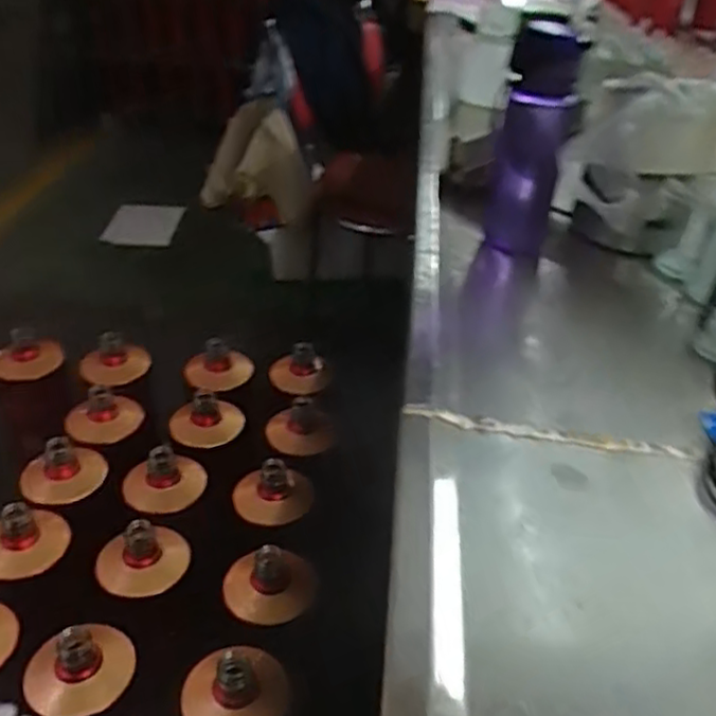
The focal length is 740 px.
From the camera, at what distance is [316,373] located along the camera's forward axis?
87.7cm

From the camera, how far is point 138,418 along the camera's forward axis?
0.812 m

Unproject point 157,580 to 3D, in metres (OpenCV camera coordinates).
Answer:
(-0.173, 0.192, 0.641)

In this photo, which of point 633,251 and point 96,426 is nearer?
point 96,426

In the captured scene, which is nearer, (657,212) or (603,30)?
(657,212)

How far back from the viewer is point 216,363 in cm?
87.9

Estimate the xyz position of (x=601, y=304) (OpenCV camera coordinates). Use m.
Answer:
(0.258, -0.057, 0.790)

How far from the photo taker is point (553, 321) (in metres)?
0.766

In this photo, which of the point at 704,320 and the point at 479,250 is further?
the point at 479,250

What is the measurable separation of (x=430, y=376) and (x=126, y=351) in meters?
0.428

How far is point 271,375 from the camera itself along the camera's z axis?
879 millimetres

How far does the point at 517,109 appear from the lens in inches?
30.38

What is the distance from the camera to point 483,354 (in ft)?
2.317

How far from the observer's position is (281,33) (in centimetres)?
146.4

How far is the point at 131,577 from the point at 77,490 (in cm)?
12.8

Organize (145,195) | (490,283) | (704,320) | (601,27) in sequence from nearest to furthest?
(704,320), (490,283), (601,27), (145,195)

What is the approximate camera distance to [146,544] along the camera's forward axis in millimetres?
639

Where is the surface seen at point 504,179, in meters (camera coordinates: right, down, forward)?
(0.155, -0.189, 0.787)

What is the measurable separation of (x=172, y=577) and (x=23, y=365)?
363 mm

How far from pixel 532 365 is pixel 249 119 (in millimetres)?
893

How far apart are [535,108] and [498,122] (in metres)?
0.046

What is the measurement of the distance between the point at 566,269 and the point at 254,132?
78.7 cm

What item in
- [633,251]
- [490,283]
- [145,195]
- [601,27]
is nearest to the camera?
[490,283]
